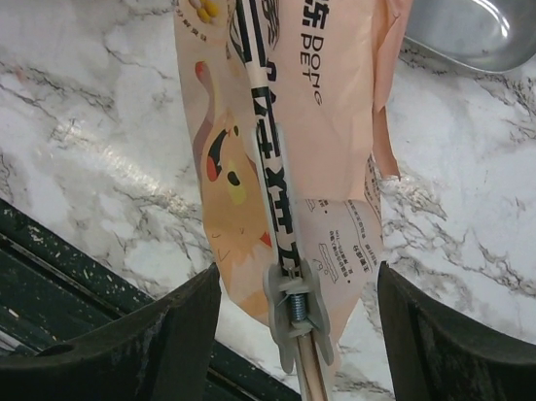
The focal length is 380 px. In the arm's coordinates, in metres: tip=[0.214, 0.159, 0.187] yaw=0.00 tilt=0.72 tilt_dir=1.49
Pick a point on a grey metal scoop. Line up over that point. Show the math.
Grey metal scoop: at (482, 24)
Spot straight below the gripper: (297, 266)
Offset right in the picture ≈ 0.154 m
Offset up in the picture ≈ 0.152 m
Picture right, in the arm's axes = (cos(yaw), sin(yaw)) = (cos(0.00), sin(0.00)) = (1.000, 0.000)
Picture up, in the arm's axes = (-sin(yaw), cos(yaw)) = (0.000, 1.000)
Move = offset right × picture right + offset up × picture up = 0.154 × (1.000, 0.000) + 0.152 × (0.000, 1.000) = (0.154, 0.152) m
Goal = tip + move = (0.214, 0.159) + (0.154, 0.152) = (0.368, 0.311) m
Length of the move = √(0.154² + 0.152²) = 0.216 m
Lined up before the move (within 0.02 m)? 0.216 ≥ 0.02, so no
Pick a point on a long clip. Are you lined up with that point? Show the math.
Long clip: at (292, 315)
Spot straight below the gripper: (297, 266)
Offset right in the picture ≈ -0.003 m
Offset up in the picture ≈ -0.023 m
Picture right, in the arm's axes = (cos(yaw), sin(yaw)) = (cos(0.00), sin(0.00)) = (1.000, 0.000)
Picture up, in the arm's axes = (-sin(yaw), cos(yaw)) = (0.000, 1.000)
Move = offset right × picture right + offset up × picture up = -0.003 × (1.000, 0.000) + (-0.023) × (0.000, 1.000) = (-0.003, -0.023) m
Goal = tip + move = (0.214, 0.159) + (-0.003, -0.023) = (0.211, 0.136) m
Length of the move = √((-0.003)² + (-0.023)²) = 0.023 m
Lined up (within 0.02 m)? 0.023 ≥ 0.02, so no
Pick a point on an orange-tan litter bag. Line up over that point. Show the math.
Orange-tan litter bag: at (320, 116)
Spot straight below the gripper: (297, 266)
Offset right in the picture ≈ 0.013 m
Offset up in the picture ≈ 0.065 m
Picture right, in the arm's axes = (cos(yaw), sin(yaw)) = (cos(0.00), sin(0.00)) = (1.000, 0.000)
Picture up, in the arm's axes = (-sin(yaw), cos(yaw)) = (0.000, 1.000)
Move = offset right × picture right + offset up × picture up = 0.013 × (1.000, 0.000) + 0.065 × (0.000, 1.000) = (0.013, 0.065) m
Goal = tip + move = (0.214, 0.159) + (0.013, 0.065) = (0.227, 0.224) m
Length of the move = √(0.013² + 0.065²) = 0.066 m
Lined up before the move (within 0.02 m)? 0.066 ≥ 0.02, so no
